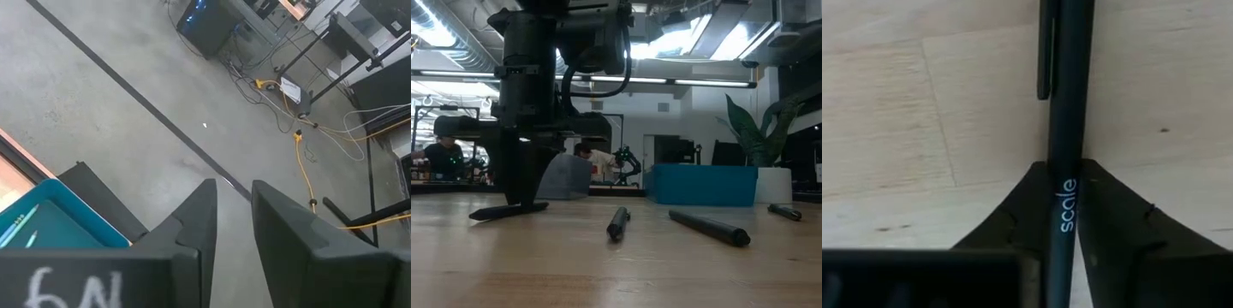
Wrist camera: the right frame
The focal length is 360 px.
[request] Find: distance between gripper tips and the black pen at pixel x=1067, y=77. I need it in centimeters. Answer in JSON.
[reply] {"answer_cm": 3.3}
